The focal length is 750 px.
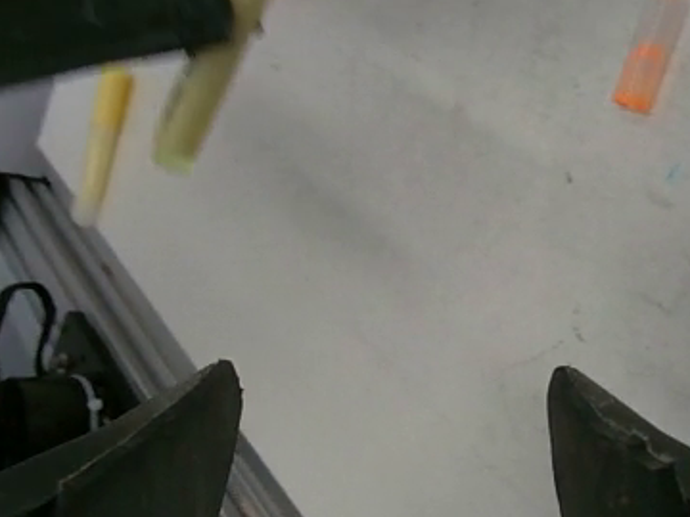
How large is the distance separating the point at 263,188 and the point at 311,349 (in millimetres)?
100

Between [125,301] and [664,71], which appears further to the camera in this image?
[125,301]

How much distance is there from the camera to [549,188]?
0.906 ft

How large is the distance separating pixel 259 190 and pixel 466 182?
0.494 feet

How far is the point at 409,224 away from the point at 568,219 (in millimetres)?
81

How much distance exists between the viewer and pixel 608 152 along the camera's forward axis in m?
0.259

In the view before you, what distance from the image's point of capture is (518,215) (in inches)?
11.24

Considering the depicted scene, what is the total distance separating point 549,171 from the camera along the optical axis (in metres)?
0.277

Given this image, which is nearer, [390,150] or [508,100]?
[508,100]

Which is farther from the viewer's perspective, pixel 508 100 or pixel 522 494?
pixel 508 100

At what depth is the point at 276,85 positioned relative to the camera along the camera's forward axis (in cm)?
42.2

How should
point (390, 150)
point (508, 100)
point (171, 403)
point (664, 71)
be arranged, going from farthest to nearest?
point (390, 150), point (508, 100), point (664, 71), point (171, 403)

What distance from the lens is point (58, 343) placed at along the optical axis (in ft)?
1.945

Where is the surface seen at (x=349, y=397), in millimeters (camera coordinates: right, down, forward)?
(3, 64, 346)

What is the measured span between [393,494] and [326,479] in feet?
0.147

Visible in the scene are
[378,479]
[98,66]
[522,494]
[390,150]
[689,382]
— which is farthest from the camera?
[390,150]

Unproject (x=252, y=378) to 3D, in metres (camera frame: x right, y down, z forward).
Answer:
(-0.049, 0.064, 0.406)

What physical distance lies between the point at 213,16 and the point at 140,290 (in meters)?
0.384

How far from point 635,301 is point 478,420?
0.080 meters

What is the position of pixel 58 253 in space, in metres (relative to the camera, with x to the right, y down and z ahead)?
(-0.232, -0.003, 0.638)

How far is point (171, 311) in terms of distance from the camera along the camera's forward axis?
0.483 metres

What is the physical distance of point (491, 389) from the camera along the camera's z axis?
28.4 centimetres

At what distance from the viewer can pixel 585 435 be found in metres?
0.113
